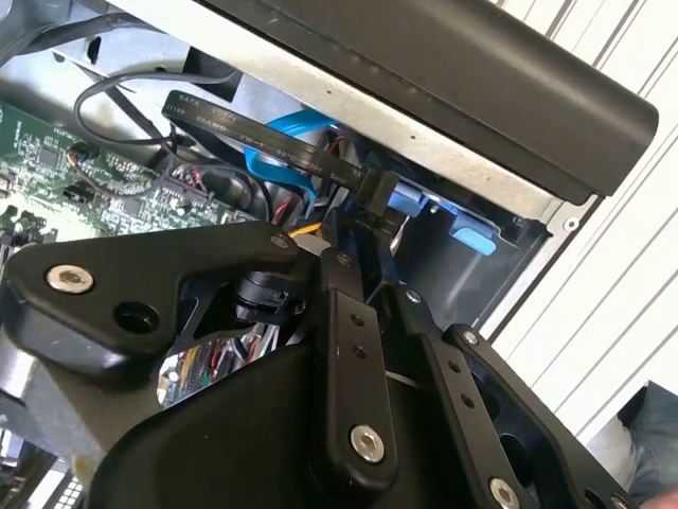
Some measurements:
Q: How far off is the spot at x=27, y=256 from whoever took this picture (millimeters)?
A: 69 mm
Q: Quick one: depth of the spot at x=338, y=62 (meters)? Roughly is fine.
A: 0.12 m
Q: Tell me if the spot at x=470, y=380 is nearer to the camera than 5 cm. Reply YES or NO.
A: NO
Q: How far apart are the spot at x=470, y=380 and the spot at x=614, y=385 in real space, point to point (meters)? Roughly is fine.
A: 0.40 m
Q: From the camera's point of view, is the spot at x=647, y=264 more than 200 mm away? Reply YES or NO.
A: YES
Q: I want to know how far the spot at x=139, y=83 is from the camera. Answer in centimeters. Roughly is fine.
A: 18 cm
